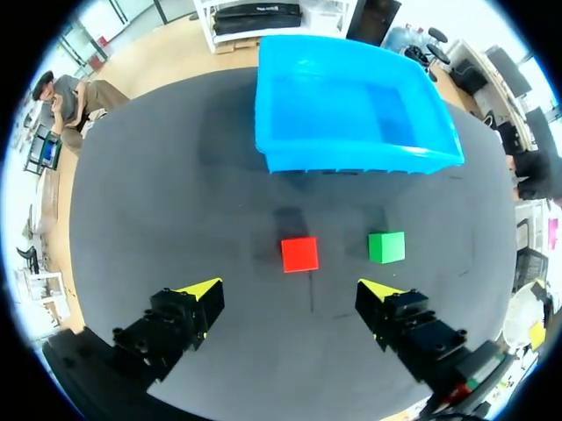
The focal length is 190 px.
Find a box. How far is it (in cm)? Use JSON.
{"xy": [350, 159], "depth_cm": 15.8}
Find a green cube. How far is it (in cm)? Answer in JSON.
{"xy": [385, 246], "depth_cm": 16.0}
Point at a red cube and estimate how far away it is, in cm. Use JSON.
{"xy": [299, 254], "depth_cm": 15.8}
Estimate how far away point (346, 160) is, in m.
0.159
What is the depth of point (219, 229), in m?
0.184
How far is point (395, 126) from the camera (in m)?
0.204
